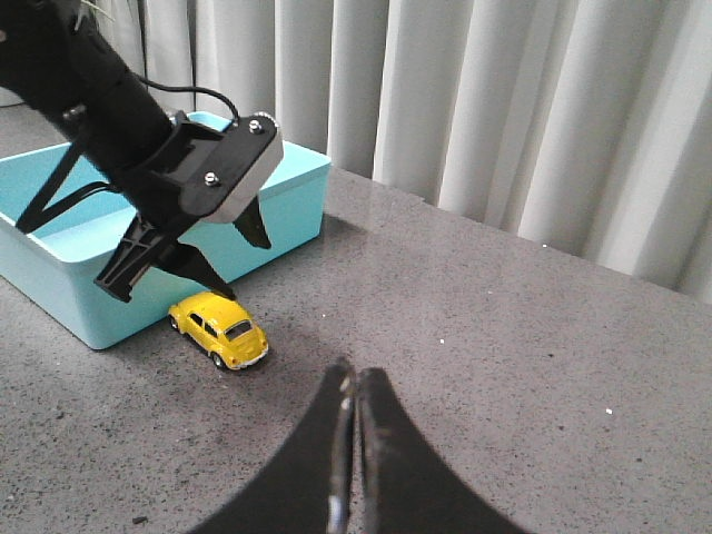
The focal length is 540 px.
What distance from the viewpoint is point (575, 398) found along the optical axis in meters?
0.470

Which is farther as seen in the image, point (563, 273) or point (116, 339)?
point (563, 273)

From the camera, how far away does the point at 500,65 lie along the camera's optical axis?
2.083ft

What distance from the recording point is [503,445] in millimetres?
422

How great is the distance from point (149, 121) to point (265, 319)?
24.8 centimetres

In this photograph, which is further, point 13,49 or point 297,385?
point 297,385

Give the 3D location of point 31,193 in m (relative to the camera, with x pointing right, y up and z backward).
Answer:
(-0.363, 0.069, -0.606)

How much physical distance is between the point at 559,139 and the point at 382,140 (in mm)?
242

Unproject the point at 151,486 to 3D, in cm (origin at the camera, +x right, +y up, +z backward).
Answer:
(-14.2, -15.7, -37.4)

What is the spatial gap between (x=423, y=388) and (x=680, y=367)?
0.248 m

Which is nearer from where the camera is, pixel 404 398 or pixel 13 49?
pixel 13 49

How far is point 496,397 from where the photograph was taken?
464 millimetres

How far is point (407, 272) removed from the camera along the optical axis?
2.039 feet

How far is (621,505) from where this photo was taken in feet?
1.260

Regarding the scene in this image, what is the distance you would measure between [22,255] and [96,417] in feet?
0.547

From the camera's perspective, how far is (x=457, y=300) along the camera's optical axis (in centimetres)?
58.1

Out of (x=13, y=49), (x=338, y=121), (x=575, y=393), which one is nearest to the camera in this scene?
(x=13, y=49)

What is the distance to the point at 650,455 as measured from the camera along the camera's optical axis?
0.423m

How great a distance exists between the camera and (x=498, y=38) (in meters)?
0.620

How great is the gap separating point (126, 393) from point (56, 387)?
0.057 m

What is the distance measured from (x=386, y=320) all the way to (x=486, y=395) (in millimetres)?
125

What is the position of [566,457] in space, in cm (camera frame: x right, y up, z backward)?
(15.6, -15.3, -41.6)

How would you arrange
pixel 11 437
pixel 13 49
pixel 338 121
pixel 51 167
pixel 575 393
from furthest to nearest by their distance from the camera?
pixel 338 121, pixel 51 167, pixel 575 393, pixel 11 437, pixel 13 49
